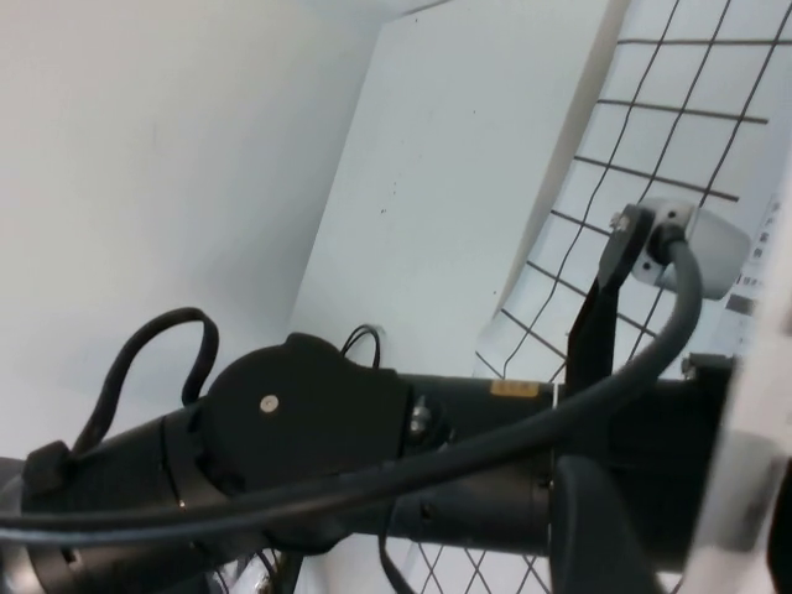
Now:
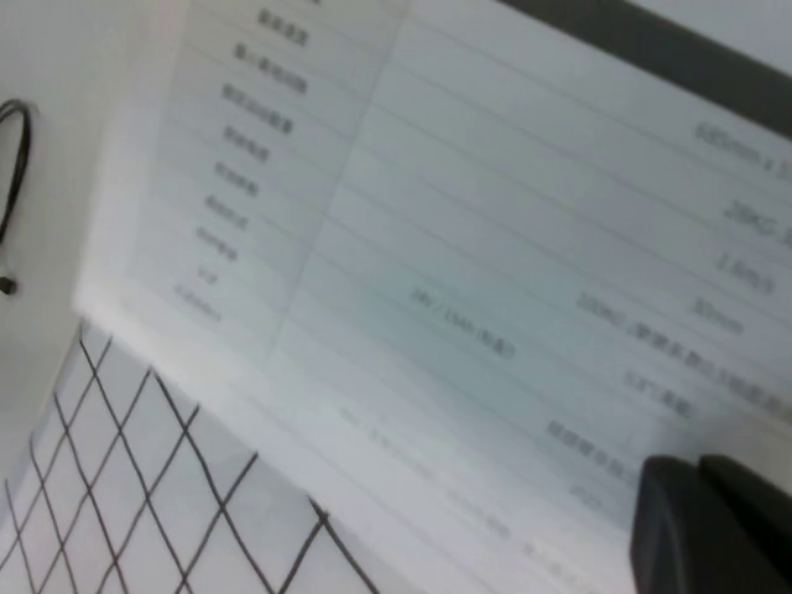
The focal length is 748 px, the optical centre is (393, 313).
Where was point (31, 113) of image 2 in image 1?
[380, 329]
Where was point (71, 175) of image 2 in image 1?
hidden
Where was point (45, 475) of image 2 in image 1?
out of view
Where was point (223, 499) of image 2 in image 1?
out of view
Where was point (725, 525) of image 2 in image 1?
on the gripper
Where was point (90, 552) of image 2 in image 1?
out of view
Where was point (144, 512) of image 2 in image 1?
out of view
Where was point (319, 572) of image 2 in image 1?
out of view
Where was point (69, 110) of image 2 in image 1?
[412, 327]
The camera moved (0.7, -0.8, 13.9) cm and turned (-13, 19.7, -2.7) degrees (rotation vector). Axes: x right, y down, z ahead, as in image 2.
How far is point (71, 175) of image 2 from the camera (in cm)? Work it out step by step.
Same point in image 1: hidden, so can't triangulate
Depth ≈ 51.9 cm
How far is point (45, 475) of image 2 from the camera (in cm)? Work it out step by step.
Same point in image 1: out of view, so can't triangulate
Depth ≈ 45.8 cm
